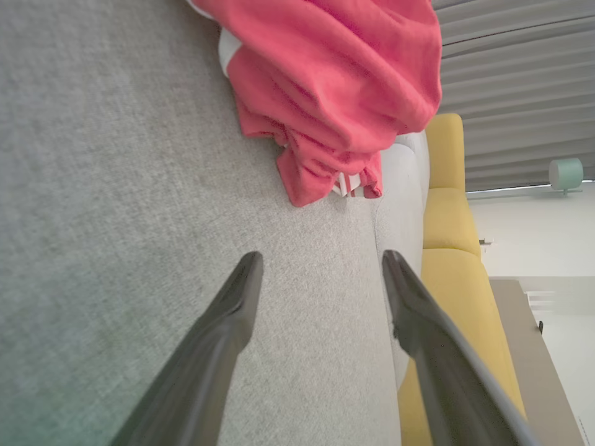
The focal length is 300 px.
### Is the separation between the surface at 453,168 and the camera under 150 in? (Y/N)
Y

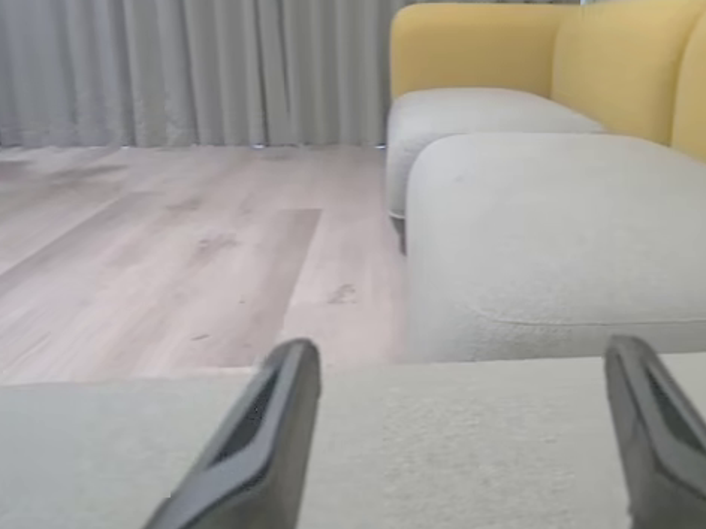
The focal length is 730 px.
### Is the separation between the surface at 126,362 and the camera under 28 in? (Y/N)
N

